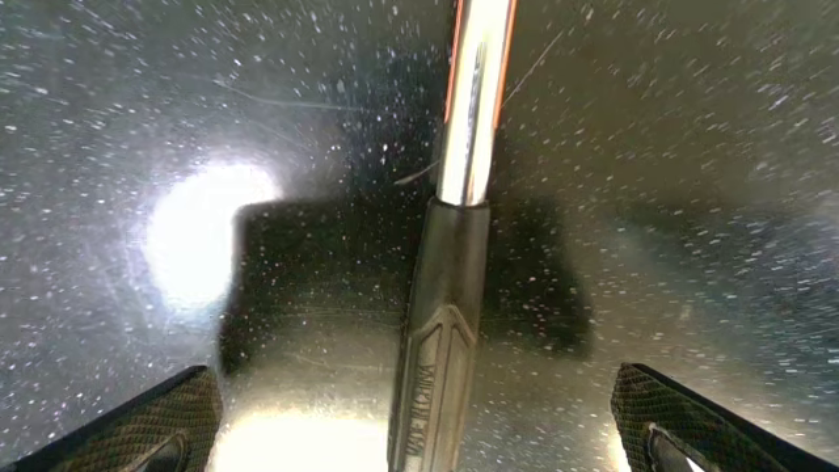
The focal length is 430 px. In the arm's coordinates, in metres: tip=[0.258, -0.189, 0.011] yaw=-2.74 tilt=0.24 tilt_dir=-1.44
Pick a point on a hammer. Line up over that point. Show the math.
Hammer: at (443, 283)
Going straight down, the gripper lands at: (418, 371)
Offset right in the picture: about 0.005 m
Offset up in the picture: about 0.024 m
Picture right, in the arm's axes = (cos(yaw), sin(yaw)) = (cos(-2.74), sin(-2.74)) = (-0.920, -0.391)
Picture up, in the arm's axes = (-sin(yaw), cos(yaw)) = (0.391, -0.920)
Move = offset right * picture right + offset up * picture up = 0.005 * (-0.920, -0.391) + 0.024 * (0.391, -0.920) = (0.005, -0.024) m
Target = tip + move = (0.258, -0.189) + (0.005, -0.024) = (0.263, -0.213) m
Length of the move = sqrt(0.005^2 + (-0.024)^2) = 0.025 m
Lined up already (within 0.02 m)? 0.025 >= 0.02, so no
